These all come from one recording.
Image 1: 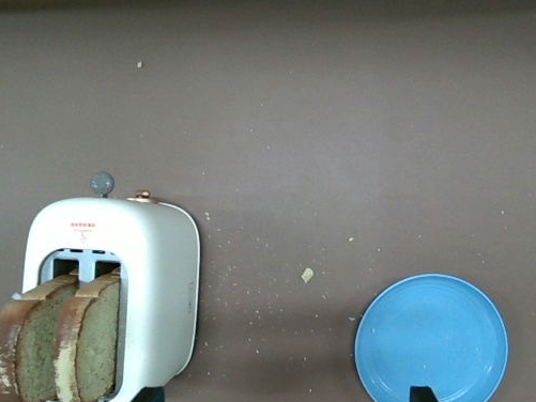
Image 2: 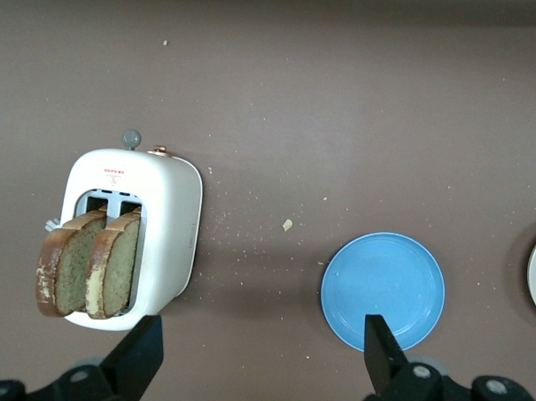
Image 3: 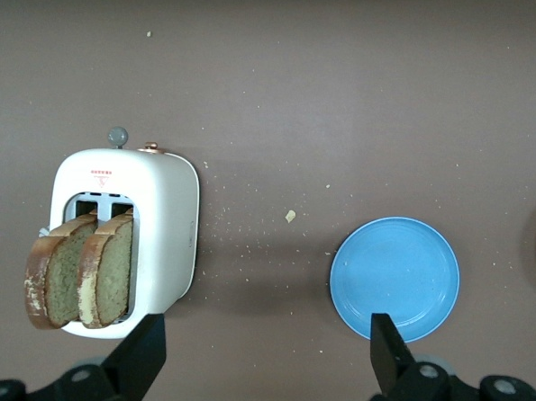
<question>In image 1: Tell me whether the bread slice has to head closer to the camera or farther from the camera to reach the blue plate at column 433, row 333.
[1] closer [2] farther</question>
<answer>2</answer>
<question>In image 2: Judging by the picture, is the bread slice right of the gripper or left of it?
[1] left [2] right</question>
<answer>1</answer>
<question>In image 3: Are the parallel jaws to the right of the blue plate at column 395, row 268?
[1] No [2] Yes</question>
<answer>1</answer>
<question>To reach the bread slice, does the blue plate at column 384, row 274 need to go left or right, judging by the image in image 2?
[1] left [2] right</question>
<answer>1</answer>
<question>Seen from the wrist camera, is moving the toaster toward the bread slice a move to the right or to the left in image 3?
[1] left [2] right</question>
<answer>1</answer>
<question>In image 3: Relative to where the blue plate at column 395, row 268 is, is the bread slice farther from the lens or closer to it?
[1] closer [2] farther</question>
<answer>1</answer>
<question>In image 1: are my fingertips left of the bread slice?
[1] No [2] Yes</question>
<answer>1</answer>
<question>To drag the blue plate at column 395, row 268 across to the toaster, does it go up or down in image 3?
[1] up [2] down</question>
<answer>1</answer>
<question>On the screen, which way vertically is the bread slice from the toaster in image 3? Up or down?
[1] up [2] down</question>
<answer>2</answer>
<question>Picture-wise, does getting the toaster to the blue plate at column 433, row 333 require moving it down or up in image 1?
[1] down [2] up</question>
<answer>1</answer>
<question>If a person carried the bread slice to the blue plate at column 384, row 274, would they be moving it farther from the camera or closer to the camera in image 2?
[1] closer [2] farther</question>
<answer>2</answer>
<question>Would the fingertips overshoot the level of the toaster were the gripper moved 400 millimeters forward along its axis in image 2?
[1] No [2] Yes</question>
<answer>2</answer>
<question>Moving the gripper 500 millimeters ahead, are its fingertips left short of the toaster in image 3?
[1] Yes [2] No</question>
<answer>2</answer>
